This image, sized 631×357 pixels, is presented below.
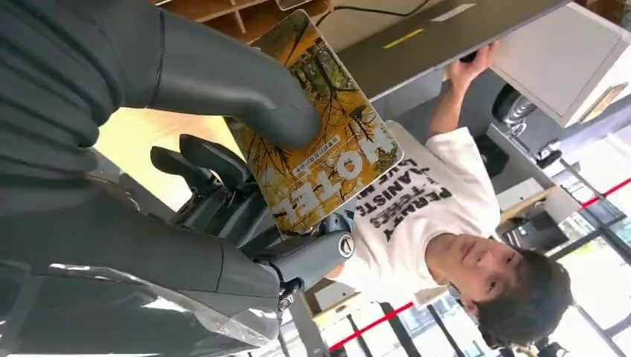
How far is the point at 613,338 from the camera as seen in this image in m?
3.855

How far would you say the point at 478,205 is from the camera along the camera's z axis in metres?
0.813

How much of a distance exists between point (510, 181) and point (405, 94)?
2529 mm

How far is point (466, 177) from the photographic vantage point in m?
0.855

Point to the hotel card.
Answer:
[320, 126]

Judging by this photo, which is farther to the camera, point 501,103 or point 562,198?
point 562,198

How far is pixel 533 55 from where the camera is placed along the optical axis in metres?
0.631

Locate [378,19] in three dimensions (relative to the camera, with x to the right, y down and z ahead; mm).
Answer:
(107, -278, 553)

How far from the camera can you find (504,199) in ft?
8.274

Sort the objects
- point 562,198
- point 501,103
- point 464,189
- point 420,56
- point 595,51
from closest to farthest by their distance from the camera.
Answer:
point 420,56 → point 595,51 → point 464,189 → point 501,103 → point 562,198

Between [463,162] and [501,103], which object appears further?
[501,103]

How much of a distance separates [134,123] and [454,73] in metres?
0.645

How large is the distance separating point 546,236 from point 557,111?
276.1 cm

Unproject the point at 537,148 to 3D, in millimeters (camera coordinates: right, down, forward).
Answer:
(2256, -330, 3254)

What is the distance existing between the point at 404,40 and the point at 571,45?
0.321 m

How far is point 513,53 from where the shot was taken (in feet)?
2.207

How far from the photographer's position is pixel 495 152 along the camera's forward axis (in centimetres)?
287.9

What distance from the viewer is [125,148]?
0.526 meters
